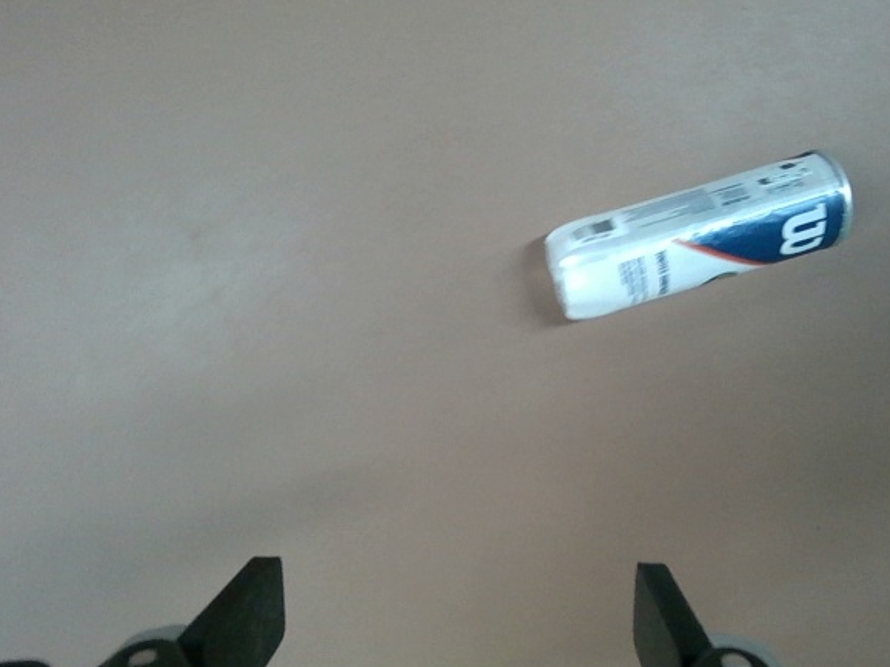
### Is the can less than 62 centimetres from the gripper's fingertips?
Yes.

